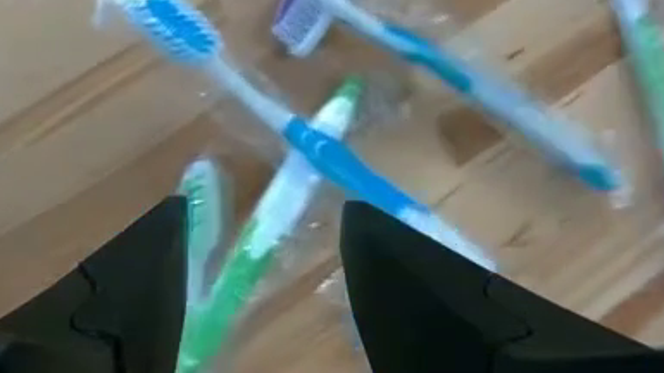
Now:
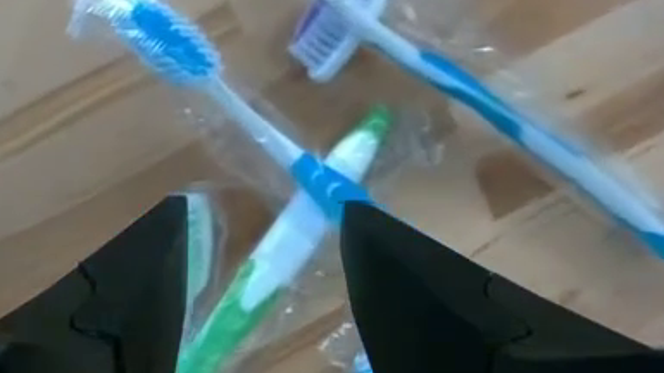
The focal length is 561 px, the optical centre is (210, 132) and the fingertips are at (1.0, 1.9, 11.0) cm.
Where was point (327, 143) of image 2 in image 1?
[312, 108]
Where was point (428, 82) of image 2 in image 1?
[392, 50]
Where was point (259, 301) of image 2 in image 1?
[264, 252]
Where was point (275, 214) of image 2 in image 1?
[273, 172]
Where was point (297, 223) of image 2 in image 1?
[292, 179]
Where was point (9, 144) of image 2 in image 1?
[35, 130]
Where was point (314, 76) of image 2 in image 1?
[295, 52]
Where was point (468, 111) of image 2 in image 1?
[428, 73]
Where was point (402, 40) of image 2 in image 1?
[368, 16]
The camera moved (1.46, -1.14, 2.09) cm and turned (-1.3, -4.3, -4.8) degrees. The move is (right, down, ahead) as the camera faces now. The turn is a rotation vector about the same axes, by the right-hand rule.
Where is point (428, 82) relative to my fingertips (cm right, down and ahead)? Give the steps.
Same point in image 1: (392, 50)
Lens distortion: small
With the camera's turn undone = (392, 50) rotated by (1.3, 4.3, 4.8) degrees = (447, 52)
Parallax in y = 52 - 82 = -30 px
Pixels from centre = 52 - 132 = -80 px
Depth = (focal length * move down - pixels from centre * move ahead) / parallax = (561 * (-1.14) - (-80) * 2.09) / (-30) = (-639.54 - (-167.2)) / (-30) = -472.34 / (-30) = 15.7 cm
Right of the camera = (x - centre x) * depth / focal length = (428 - 210) * 15.7 / 561 = 6.1 cm
Down from the camera = (y - centre y) * depth / focal length = (82 - 132) * 15.7 / 561 = -1.4 cm
From the fingertips = (right, down, depth) - fingertips = (6.1, -1.4, 15.7) - (1.0, 1.9, 11.0) = (5.1, -3.3, 4.7) cm
Between the fingers? no
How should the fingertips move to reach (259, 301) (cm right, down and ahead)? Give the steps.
Same point in image 1: (264, 252)
Lens distortion: small
With the camera's turn undone = (264, 252) rotated by (1.3, 4.3, 4.8) degrees = (297, 246)
Parallax in y = 246 - 301 = -55 px
Pixels from centre = 246 - 132 = 114 px
Depth = (focal length * move down - pixels from centre * move ahead) / parallax = (561 * (-1.14) - 114 * 2.09) / (-55) = (-639.54 - 238.26) / (-55) = -877.8 / (-55) = 16.0 cm
Right of the camera = (x - centre x) * depth / focal length = (259 - 210) * 16.0 / 561 = 1.4 cm
Down from the camera = (y - centre y) * depth / focal length = (301 - 132) * 16.0 / 561 = 4.8 cm
From the fingertips = (right, down, depth) - fingertips = (1.4, 4.8, 16.0) - (1.0, 1.9, 11.0) = (0.4, 2.9, 5.0) cm
Between the fingers? no
